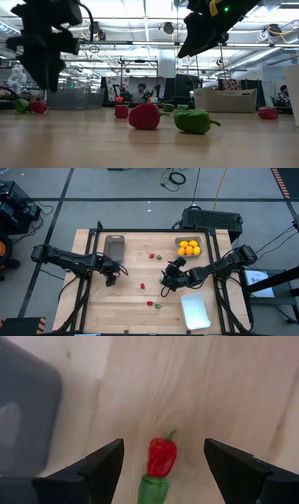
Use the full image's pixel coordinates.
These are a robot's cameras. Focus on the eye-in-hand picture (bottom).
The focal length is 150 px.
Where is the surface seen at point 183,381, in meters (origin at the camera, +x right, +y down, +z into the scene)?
(0.033, -0.040, 0.152)

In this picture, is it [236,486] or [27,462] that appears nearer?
[236,486]

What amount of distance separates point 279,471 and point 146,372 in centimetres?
12.5

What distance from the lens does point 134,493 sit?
16.3 cm

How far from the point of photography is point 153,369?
0.490 ft

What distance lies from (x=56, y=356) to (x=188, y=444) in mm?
157

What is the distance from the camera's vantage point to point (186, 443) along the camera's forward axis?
159 mm

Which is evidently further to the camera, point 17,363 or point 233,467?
point 17,363

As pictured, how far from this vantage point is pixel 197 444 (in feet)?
0.525

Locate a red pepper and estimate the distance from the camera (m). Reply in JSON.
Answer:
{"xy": [162, 456], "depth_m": 0.141}

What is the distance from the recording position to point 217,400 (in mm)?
156

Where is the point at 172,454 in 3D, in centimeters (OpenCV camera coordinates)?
(2.0, 3.0, 14.2)

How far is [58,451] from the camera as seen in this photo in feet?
0.503

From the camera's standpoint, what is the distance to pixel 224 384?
0.506 ft

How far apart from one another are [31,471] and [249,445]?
231 millimetres

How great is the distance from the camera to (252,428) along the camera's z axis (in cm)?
16.1

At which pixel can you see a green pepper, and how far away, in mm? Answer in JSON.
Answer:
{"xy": [153, 490], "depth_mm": 146}

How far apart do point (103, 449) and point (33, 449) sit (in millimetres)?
114

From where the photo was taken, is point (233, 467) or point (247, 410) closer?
point (233, 467)
